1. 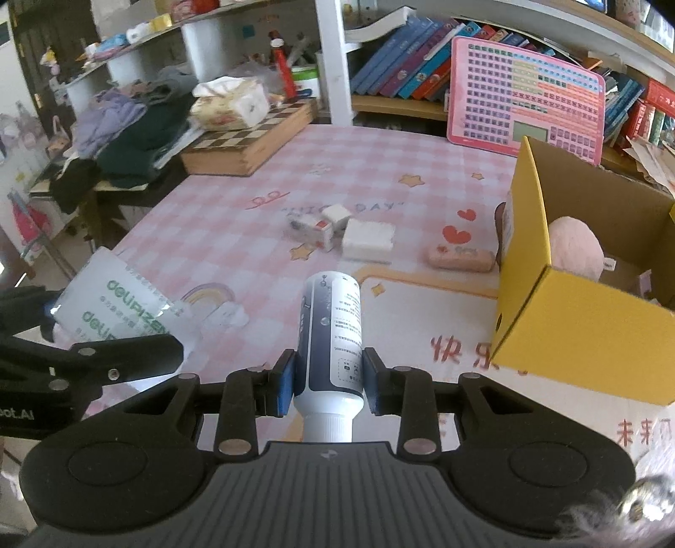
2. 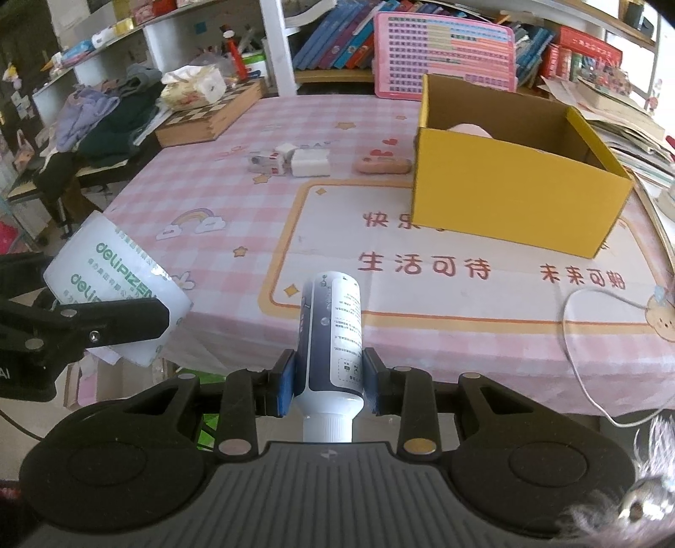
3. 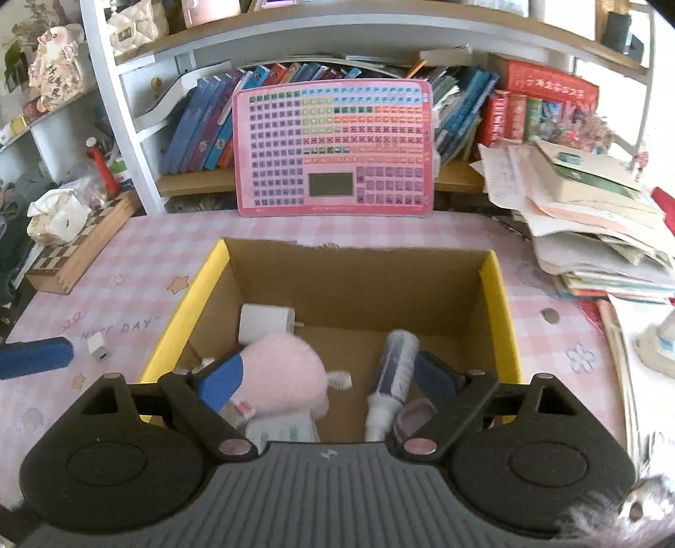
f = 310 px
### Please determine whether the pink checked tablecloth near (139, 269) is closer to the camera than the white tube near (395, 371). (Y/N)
N.

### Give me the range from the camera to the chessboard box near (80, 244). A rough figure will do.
0.44 m.

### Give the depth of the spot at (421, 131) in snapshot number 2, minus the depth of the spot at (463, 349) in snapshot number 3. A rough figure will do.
-0.04 m.

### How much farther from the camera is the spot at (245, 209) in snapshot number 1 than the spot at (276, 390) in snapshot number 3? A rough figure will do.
0.20 m.

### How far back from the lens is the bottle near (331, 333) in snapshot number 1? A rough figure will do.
0.13 m.

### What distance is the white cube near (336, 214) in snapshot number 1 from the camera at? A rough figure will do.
0.34 m.

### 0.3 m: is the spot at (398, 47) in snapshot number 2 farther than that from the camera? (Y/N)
Y.

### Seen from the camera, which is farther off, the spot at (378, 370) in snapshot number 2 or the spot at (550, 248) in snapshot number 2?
The spot at (550, 248) in snapshot number 2.

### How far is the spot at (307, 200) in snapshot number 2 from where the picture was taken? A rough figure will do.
0.38 m.

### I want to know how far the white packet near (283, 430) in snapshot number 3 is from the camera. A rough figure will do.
0.18 m.

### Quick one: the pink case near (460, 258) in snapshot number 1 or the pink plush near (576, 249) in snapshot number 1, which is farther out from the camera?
The pink case.

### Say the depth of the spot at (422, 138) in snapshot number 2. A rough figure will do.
0.25 m.

